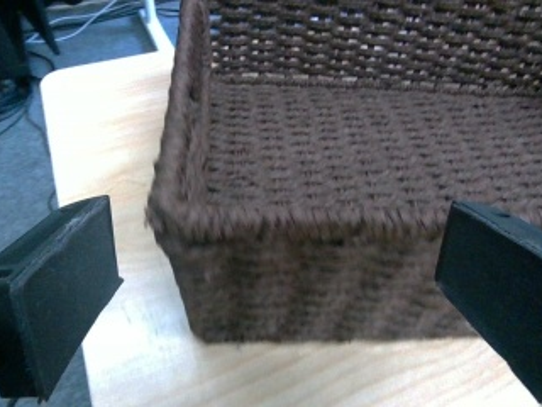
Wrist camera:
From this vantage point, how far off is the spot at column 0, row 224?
37.8 in.

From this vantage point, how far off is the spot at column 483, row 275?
3.2 in.

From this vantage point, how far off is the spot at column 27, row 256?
2.5 in.

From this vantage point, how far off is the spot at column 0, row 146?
45.4 in.

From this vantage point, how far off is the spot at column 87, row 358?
7.6 in.

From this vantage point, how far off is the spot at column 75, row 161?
11.3 in.

